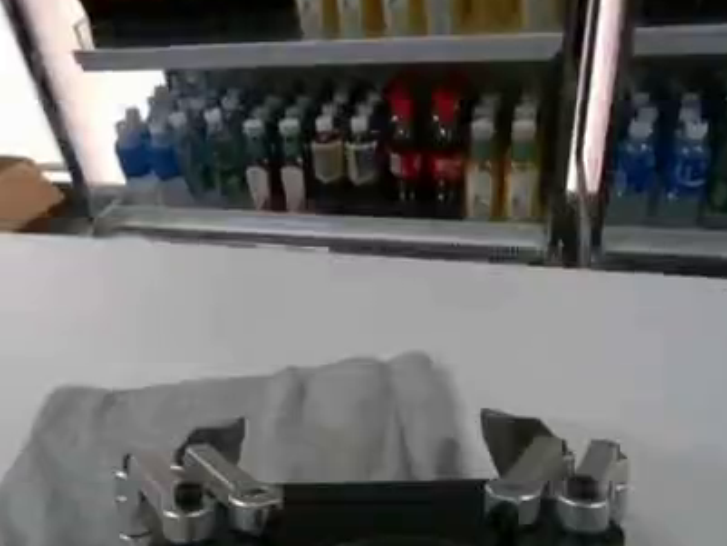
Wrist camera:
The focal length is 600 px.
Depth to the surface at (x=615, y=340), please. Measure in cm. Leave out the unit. 27.2
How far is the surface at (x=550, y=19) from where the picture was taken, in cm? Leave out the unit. 93.2
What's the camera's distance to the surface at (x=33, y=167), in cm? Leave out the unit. 200.3
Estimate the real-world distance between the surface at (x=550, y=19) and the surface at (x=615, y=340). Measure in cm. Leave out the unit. 79.7
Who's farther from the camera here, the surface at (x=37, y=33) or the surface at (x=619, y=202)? surface at (x=37, y=33)
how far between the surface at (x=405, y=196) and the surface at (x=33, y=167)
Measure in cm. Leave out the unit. 148.1
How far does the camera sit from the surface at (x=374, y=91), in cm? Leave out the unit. 121.6
